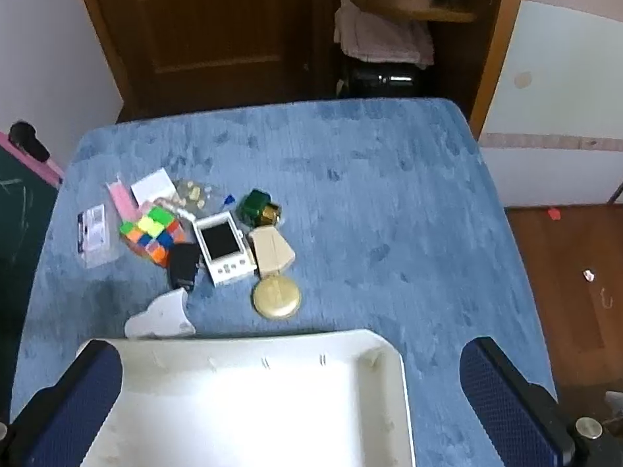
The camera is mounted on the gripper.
how wide would u say the round gold compact is
Reply in plain English.
Around 2.1 in, I'd say.
Straight-line distance, the round gold compact seen at <276, 296> to the colour cube seen at <155, 230>? Reply in plain English.
They're about 6.3 in apart.
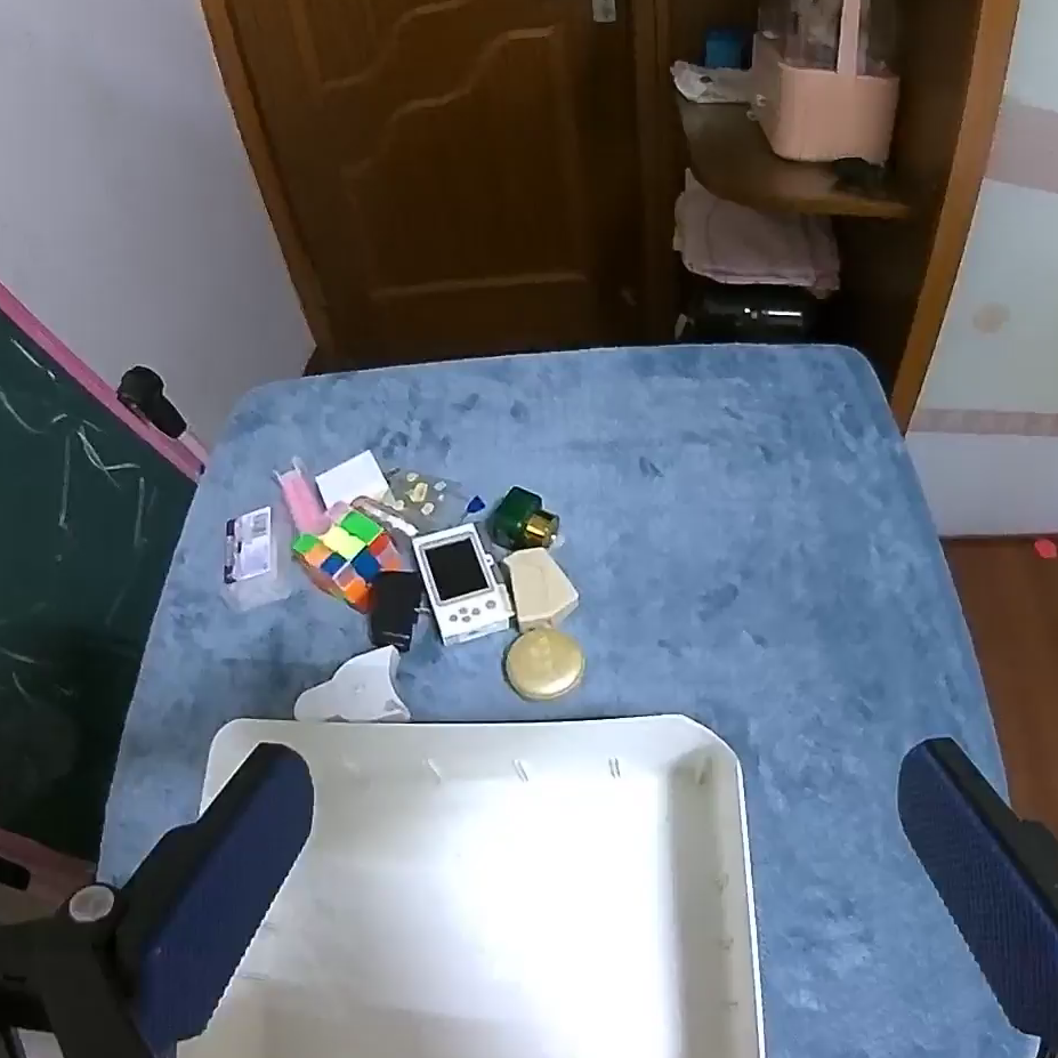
Straight-line distance, the round gold compact seen at <542, 662> to the colour cube seen at <353, 554>? Reply in plain English.
They're about 6.1 in apart.
